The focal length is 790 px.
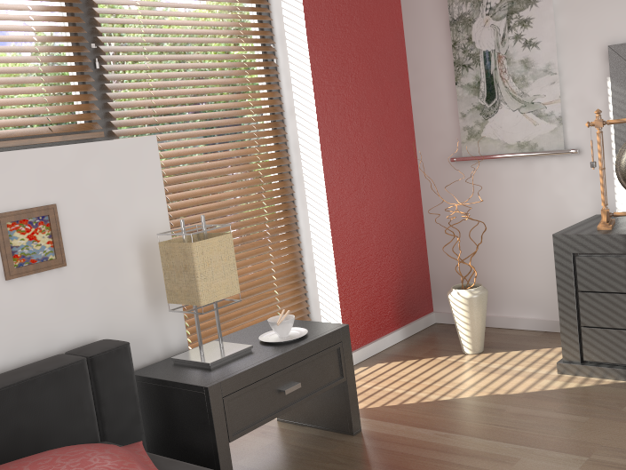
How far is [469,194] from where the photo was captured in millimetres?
4104

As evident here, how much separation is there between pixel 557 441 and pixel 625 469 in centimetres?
30

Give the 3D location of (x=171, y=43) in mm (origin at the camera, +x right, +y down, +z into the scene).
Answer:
(-585, -794, 3320)

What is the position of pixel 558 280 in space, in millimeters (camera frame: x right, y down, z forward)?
(1037, 191, 3260)

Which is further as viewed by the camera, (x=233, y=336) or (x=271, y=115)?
(x=271, y=115)

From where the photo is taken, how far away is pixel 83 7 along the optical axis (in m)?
2.97

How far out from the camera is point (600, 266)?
313cm

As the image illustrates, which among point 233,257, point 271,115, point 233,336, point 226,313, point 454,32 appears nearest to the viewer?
point 233,257

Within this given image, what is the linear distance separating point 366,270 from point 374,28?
1.22 metres

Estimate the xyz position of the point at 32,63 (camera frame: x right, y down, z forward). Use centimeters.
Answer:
(-99, -61, 286)

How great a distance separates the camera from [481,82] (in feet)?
12.9

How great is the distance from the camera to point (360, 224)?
12.8ft

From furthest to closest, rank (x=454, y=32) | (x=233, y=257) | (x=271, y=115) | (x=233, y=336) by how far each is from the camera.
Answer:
(x=454, y=32)
(x=271, y=115)
(x=233, y=336)
(x=233, y=257)

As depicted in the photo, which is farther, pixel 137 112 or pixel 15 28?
pixel 137 112

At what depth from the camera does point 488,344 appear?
386 centimetres

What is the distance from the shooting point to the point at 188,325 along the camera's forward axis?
330 centimetres

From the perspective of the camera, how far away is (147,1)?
3.17 meters

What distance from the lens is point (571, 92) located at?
3641 millimetres

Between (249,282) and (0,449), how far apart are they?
1.54 metres

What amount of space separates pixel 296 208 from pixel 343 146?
14.9 inches

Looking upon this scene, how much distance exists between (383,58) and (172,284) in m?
1.92

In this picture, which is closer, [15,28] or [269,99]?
[15,28]

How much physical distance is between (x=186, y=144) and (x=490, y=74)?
1578 mm
